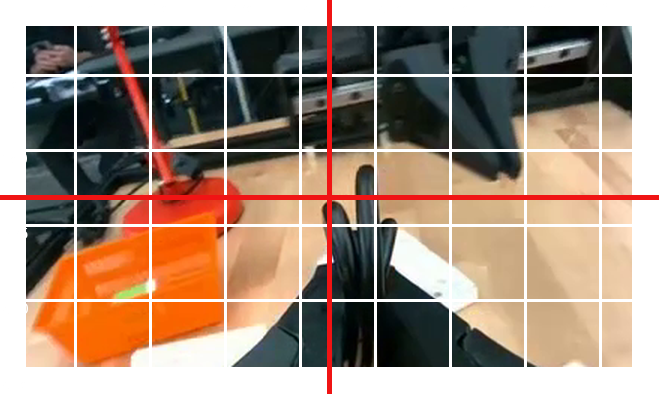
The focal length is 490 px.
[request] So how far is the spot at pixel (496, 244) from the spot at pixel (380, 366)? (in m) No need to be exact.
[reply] 0.38 metres or so.
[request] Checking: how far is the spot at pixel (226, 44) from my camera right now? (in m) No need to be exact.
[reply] Roughly 0.98 metres.
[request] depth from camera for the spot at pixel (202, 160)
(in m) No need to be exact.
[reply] The camera is 0.73 metres from the spot at pixel (202, 160).
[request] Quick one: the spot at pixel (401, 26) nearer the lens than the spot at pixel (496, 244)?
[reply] Yes.
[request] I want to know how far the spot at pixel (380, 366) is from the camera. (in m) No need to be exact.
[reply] Looks like 0.09 metres.
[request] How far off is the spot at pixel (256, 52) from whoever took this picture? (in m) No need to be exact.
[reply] About 1.00 metres.
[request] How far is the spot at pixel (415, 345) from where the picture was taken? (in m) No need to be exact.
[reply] That's 0.07 metres.
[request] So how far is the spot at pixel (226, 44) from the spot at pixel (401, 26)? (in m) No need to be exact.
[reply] Just about 0.77 metres.
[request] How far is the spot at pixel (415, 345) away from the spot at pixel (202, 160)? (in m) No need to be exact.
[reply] roughly 0.70 metres
